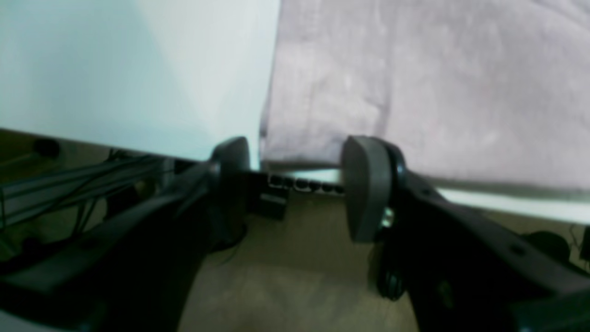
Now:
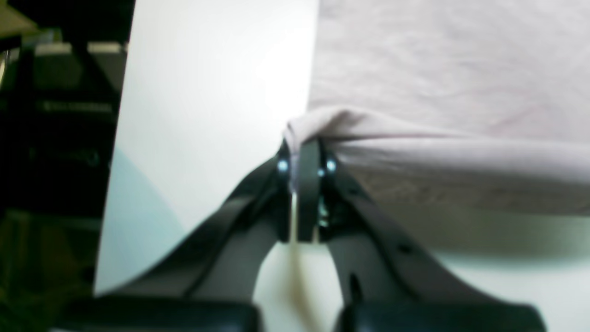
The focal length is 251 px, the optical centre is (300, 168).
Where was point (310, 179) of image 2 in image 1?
moved
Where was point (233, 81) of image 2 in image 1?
out of view
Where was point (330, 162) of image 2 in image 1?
moved
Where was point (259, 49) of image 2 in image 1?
out of view
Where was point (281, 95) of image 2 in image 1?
out of view
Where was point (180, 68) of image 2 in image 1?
out of view
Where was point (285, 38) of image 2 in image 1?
out of view
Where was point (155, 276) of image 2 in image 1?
on the gripper
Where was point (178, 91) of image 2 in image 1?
out of view
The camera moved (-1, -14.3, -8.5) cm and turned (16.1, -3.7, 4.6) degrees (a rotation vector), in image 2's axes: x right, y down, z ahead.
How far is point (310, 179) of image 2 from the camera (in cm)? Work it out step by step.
In image 1: it moved, so can't triangulate
Estimated depth: about 9.7 cm
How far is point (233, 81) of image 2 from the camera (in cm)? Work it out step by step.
In image 1: out of view, so can't triangulate
Estimated depth: about 24.3 cm
